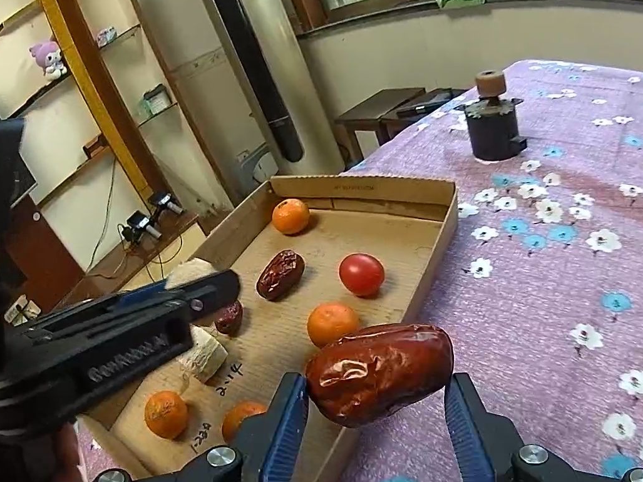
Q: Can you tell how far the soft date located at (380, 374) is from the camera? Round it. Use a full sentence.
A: Relative to the camera, the soft date located at (380, 374) sits at a depth of 11 centimetres.
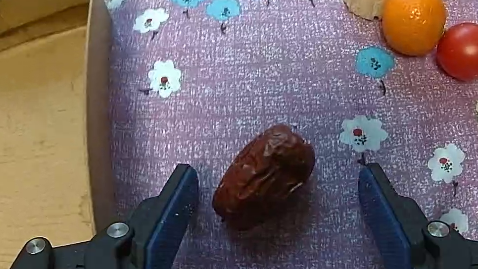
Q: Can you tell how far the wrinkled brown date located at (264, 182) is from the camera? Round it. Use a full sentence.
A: Relative to the camera, the wrinkled brown date located at (264, 182) sits at a depth of 10 centimetres.
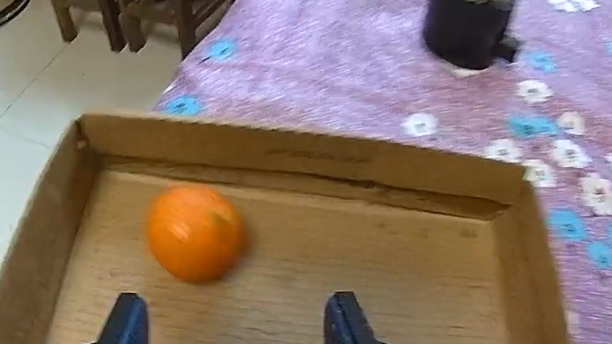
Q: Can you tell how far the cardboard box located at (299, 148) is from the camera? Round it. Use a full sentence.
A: Relative to the camera, the cardboard box located at (299, 148) sits at a depth of 20 centimetres.
